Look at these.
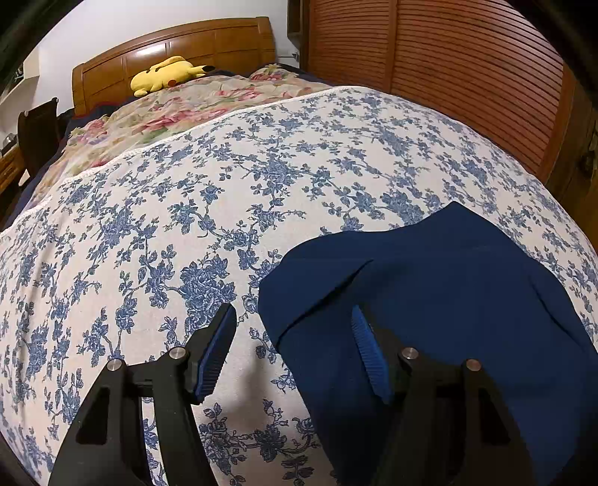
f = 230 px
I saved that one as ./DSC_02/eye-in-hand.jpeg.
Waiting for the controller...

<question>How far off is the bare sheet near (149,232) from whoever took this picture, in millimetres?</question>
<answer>Somewhere near 222 mm.</answer>
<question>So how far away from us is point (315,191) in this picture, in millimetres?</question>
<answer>It's 270 mm away.</answer>
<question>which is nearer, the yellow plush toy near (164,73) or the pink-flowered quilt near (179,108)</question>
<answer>I'd say the pink-flowered quilt.</answer>
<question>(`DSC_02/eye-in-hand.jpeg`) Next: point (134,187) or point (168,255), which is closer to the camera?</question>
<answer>Point (168,255), it seems.</answer>
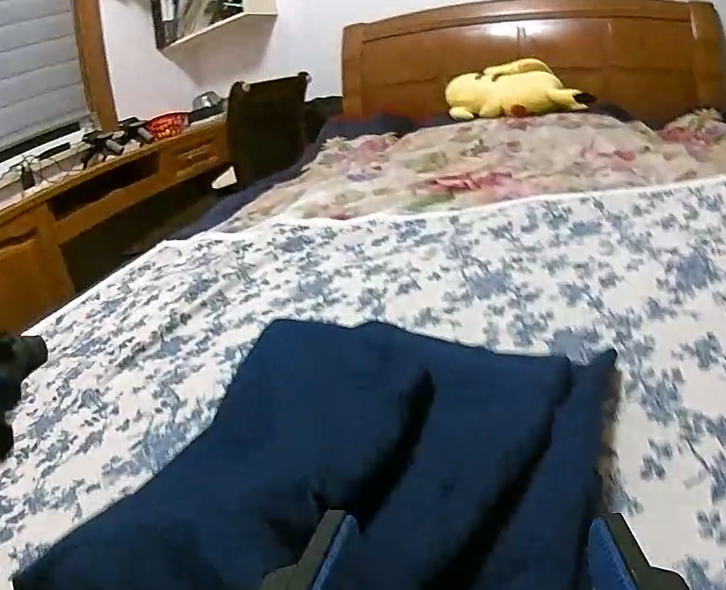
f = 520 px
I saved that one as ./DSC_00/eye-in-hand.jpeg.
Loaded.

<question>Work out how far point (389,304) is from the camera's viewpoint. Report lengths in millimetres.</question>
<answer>The camera is 551 mm from point (389,304).</answer>
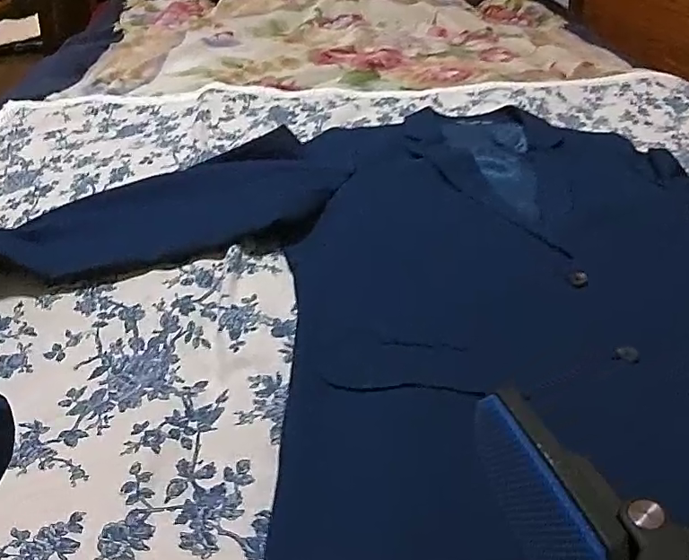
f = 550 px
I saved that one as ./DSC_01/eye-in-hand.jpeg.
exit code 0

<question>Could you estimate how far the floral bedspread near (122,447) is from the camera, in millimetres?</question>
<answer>The camera is 280 mm from the floral bedspread near (122,447).</answer>
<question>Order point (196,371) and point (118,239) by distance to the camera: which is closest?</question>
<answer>point (196,371)</answer>
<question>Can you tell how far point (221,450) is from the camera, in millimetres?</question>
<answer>Roughly 294 mm from the viewpoint.</answer>
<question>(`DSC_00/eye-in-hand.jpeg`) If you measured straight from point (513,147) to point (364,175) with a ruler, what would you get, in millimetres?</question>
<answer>Close to 401 mm.</answer>
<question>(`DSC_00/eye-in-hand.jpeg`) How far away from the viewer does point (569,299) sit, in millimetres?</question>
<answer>The camera is 473 mm from point (569,299).</answer>
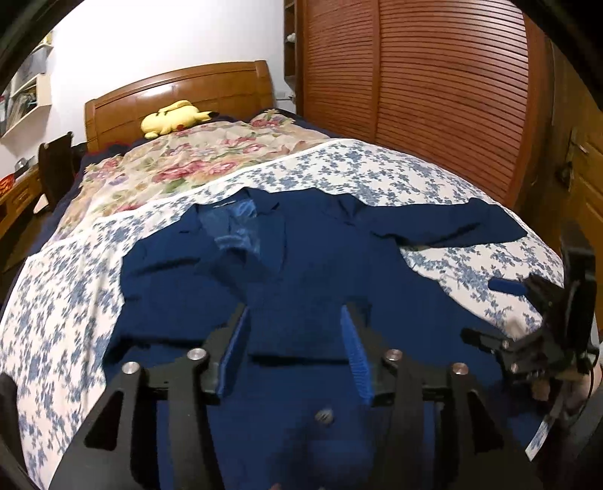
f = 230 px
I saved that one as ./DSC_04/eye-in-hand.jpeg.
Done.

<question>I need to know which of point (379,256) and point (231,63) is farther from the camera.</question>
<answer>Point (231,63), I'd say.</answer>
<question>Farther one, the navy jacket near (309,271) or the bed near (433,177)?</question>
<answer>That's the bed.</answer>
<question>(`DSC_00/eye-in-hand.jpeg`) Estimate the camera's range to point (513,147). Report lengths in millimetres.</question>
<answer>Somewhere near 1302 mm.</answer>
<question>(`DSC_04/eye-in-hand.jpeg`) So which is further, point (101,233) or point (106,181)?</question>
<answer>I'd go with point (106,181).</answer>
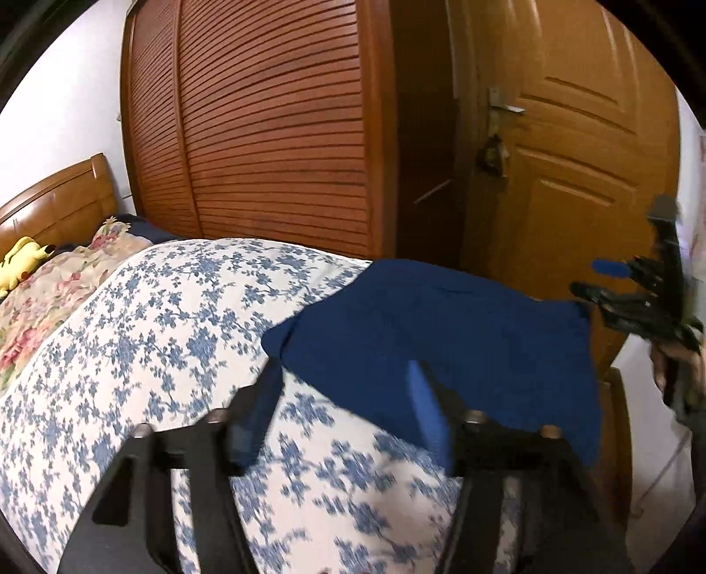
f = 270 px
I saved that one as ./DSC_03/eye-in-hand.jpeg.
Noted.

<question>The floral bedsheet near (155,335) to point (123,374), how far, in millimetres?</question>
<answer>It's about 91 mm.</answer>
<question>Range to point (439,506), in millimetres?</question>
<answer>The depth is 165 mm.</answer>
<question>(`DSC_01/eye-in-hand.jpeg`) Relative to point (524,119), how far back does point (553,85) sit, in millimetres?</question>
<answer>Close to 173 mm.</answer>
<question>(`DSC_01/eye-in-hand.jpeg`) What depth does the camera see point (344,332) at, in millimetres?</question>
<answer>Roughly 373 mm from the viewpoint.</answer>
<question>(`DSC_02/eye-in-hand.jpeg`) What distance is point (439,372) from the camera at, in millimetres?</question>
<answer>Roughly 61 mm.</answer>
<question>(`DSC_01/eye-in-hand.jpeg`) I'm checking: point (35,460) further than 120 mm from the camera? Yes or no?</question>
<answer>Yes</answer>
